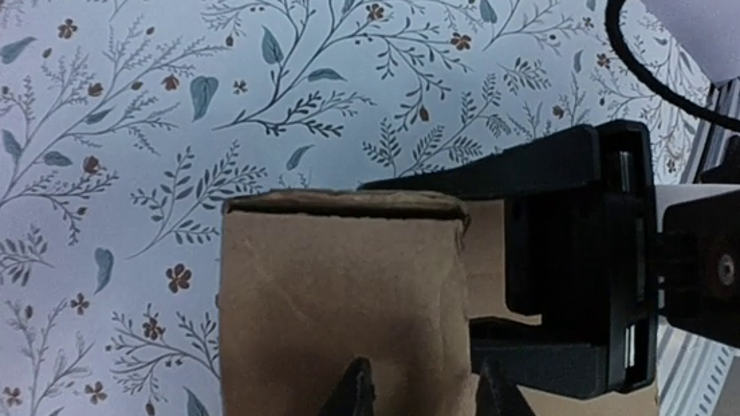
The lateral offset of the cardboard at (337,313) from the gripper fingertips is 2 centimeters left.
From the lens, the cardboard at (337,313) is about 10 centimeters away.
